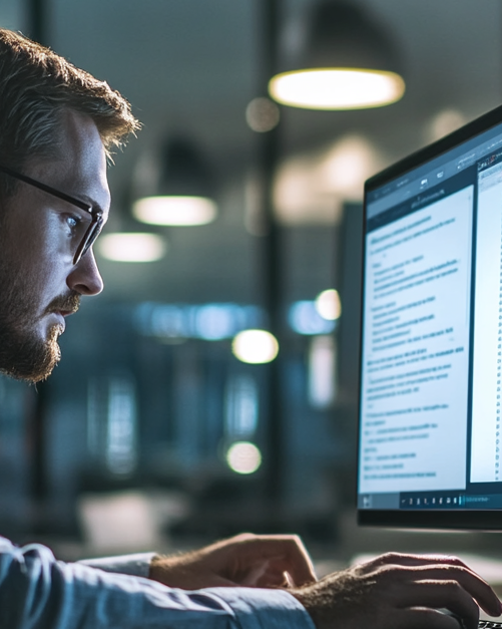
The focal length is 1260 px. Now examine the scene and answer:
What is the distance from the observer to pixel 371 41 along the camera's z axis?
4669mm

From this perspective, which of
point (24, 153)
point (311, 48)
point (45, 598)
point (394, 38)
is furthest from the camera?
point (394, 38)

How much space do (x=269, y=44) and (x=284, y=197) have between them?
68 cm

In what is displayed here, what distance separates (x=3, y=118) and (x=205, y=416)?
15.7 feet

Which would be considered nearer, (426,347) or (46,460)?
(426,347)

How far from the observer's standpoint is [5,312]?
127 centimetres

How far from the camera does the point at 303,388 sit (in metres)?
5.61

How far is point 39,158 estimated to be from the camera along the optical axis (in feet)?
4.10

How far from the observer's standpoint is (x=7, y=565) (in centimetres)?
80

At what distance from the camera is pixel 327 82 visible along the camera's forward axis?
4.86 metres

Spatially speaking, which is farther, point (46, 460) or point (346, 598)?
point (46, 460)

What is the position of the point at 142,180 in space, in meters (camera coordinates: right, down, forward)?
(-0.54, -0.66, 6.32)

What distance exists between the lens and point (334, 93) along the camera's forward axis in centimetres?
488

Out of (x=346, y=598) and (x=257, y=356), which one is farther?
(x=257, y=356)

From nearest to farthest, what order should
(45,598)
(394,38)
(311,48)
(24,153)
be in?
(45,598)
(24,153)
(311,48)
(394,38)

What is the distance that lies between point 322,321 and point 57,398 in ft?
4.05

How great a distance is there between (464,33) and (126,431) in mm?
2403

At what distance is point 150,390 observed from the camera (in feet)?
18.9

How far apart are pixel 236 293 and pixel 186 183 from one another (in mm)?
642

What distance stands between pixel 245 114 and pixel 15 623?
511 centimetres

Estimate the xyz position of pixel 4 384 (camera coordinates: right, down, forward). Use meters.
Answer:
(-1.02, 0.29, 5.17)

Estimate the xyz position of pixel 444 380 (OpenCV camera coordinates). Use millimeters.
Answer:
(196, 67, 1281)

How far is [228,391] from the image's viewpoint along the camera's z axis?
5821 mm
